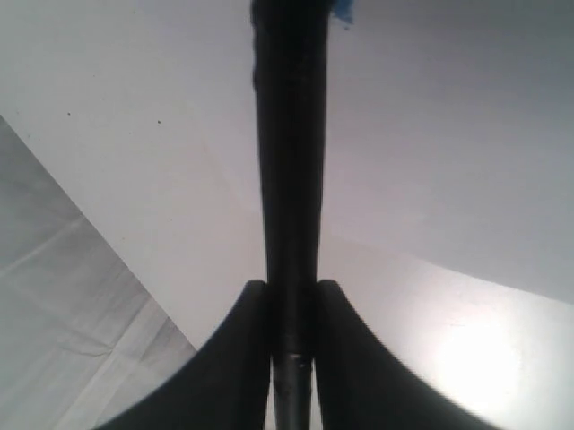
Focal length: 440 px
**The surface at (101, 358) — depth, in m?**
0.520 m

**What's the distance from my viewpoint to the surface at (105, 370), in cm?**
53.0 cm

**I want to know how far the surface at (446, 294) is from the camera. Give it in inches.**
6.5 in

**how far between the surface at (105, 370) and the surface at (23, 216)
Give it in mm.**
238 mm

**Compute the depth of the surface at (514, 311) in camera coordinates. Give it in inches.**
5.9 in

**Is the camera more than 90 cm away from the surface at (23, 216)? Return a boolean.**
false

